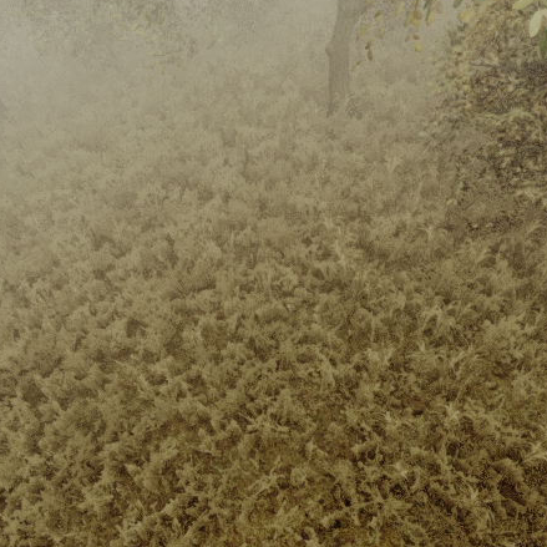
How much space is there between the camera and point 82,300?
711 centimetres

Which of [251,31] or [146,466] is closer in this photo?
[146,466]

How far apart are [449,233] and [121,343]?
5.62 meters

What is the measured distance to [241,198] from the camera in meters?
8.14

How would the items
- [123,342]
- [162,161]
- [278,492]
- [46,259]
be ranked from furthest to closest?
[162,161] > [46,259] > [123,342] > [278,492]

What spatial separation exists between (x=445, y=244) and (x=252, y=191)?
3727mm

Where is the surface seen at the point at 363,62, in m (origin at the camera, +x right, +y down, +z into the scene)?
(1.98, -4.80, 9.84)

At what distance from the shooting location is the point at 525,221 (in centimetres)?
649

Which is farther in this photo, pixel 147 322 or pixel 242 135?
pixel 242 135

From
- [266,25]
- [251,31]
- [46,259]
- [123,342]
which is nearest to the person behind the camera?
[123,342]

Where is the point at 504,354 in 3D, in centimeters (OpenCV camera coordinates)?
(287, 105, 538)

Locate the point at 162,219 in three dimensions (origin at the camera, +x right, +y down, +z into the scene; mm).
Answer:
(-2217, -1045, 7742)

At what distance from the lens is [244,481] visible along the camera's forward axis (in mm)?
4920

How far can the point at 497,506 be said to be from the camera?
4.46 m

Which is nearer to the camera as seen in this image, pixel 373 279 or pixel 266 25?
pixel 373 279

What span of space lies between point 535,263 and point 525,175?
133 centimetres

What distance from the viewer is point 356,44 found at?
34.1 ft

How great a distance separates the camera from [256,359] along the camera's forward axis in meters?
5.79

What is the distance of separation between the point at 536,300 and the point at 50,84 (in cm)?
1483

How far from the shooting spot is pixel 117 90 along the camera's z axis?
39.6 ft

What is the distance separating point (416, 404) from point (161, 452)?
350cm

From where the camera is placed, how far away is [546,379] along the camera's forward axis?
545 cm

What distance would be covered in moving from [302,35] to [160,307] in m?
8.68
